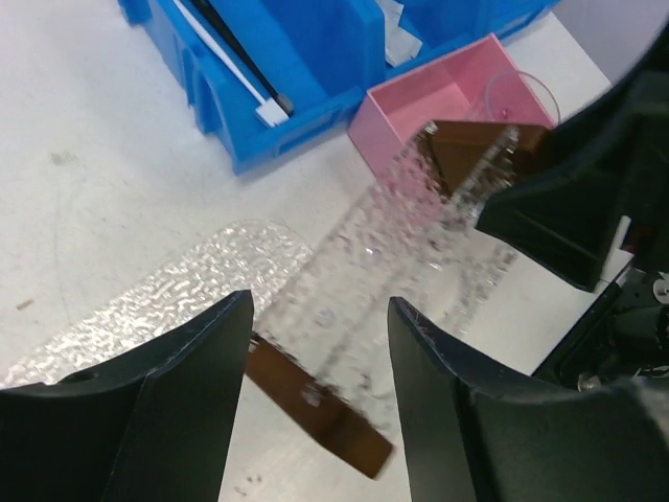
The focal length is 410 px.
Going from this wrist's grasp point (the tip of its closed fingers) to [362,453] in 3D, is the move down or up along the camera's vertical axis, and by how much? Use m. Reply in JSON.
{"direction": "down", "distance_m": 0.073}

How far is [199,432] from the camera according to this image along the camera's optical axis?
9.6 cm

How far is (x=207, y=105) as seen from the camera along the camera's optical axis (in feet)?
1.122

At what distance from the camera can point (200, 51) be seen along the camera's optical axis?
11.51 inches

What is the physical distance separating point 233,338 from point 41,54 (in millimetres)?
401

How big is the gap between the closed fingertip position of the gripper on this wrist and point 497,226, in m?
0.122

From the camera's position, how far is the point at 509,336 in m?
0.430

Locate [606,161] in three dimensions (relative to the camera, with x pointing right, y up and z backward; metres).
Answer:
(0.108, 0.037, -0.160)

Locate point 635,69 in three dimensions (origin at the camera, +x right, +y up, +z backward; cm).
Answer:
(13.5, 8.3, -18.1)

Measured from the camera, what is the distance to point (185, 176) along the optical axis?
0.382 metres

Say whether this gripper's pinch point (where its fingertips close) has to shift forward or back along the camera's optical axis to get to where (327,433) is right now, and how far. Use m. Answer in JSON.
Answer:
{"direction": "forward", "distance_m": 0.030}

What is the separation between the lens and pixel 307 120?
14.40 inches

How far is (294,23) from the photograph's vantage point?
416mm

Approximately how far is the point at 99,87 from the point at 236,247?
198 millimetres

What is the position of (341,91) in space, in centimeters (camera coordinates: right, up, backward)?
(0.9, 16.5, -41.3)

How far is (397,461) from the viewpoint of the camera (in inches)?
14.65

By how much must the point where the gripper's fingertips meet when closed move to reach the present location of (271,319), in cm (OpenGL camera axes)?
(-2.7, -1.7, -7.0)

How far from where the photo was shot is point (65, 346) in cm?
32.6

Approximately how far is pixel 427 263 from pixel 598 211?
0.252 feet

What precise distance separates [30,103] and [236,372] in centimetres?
37.3

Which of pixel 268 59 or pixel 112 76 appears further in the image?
pixel 268 59

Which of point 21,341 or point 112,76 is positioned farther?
point 112,76

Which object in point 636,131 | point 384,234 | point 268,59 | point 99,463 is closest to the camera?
point 99,463

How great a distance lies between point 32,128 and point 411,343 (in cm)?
40.2

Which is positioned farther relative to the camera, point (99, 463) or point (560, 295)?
point (560, 295)

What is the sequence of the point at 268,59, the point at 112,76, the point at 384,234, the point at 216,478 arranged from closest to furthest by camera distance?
1. the point at 216,478
2. the point at 384,234
3. the point at 112,76
4. the point at 268,59

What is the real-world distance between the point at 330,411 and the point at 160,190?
0.279 meters
